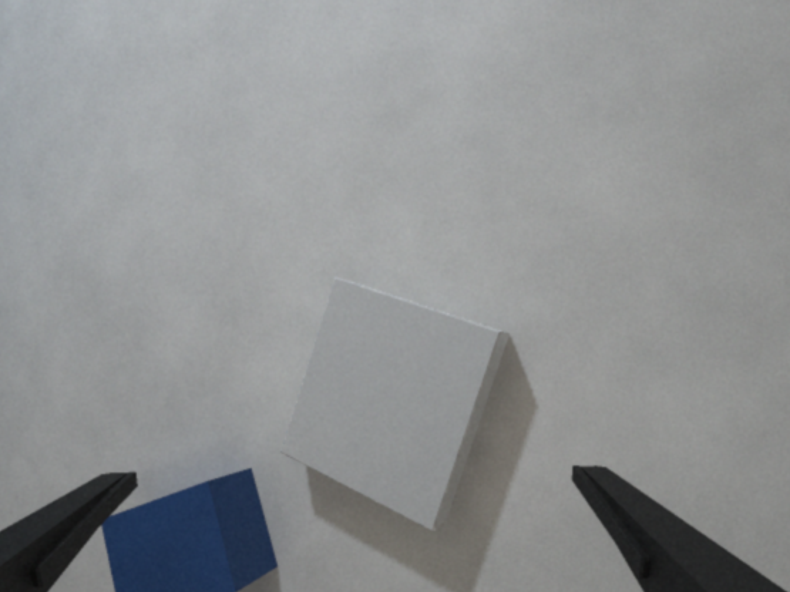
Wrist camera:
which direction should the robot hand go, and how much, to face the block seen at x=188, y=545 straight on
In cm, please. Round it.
left 9 cm; down 10 cm
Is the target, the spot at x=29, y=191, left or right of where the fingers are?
left
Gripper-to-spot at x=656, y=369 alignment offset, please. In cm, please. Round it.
right 12 cm; up 0 cm
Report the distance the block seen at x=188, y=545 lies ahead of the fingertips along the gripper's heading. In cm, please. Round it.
around 11 cm
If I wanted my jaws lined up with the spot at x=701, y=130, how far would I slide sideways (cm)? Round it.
right 13 cm
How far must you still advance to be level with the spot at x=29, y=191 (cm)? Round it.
around 27 cm
